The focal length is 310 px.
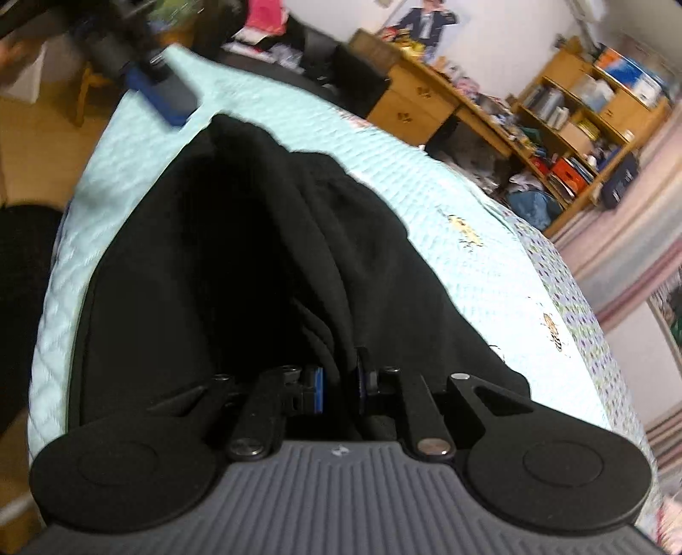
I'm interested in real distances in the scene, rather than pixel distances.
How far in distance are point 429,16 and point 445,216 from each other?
61.35 inches

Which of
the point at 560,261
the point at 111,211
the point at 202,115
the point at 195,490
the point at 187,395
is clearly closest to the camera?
the point at 195,490

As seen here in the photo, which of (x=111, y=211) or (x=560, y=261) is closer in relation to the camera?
(x=111, y=211)

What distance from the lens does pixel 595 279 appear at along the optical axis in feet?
5.461

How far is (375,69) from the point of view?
3.329ft

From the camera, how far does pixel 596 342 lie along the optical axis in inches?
34.80

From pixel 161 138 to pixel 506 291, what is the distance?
1.945 ft

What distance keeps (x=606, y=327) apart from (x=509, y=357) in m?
2.031

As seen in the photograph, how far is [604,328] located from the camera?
1.619 meters

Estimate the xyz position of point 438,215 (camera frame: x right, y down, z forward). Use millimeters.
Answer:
(182, -114, 560)

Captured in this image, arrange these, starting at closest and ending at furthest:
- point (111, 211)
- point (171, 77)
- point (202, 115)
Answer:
point (171, 77), point (111, 211), point (202, 115)

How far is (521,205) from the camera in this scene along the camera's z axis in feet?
6.304

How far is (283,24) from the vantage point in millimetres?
1055

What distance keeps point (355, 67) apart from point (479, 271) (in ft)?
3.422

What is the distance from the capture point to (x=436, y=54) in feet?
4.917

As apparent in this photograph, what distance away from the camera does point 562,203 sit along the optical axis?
1.731 metres

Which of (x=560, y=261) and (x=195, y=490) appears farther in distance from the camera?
(x=560, y=261)

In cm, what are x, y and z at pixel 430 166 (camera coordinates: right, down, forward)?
(22.9, -28.1, 75.0)

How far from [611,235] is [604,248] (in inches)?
4.40

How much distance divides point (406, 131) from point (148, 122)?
4.353 feet

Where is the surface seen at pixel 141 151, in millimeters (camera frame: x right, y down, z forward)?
(-194, -121, 245)

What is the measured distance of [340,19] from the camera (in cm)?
126.3

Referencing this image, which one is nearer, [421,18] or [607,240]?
[421,18]
